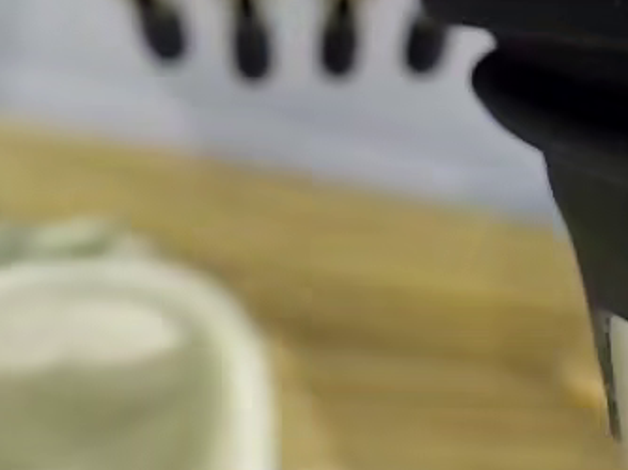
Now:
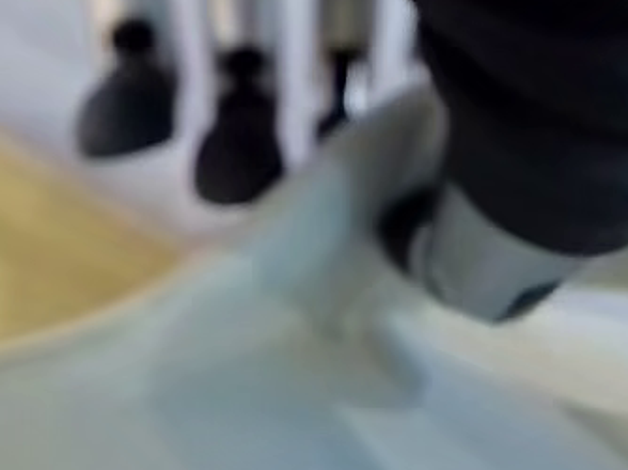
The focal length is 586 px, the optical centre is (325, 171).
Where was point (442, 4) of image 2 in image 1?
on the gripper
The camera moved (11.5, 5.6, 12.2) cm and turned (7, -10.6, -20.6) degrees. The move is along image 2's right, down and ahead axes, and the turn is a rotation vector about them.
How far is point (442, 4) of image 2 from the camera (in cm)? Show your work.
In image 1: it moves with the camera, so can't triangulate
Depth ~ 7.0 cm
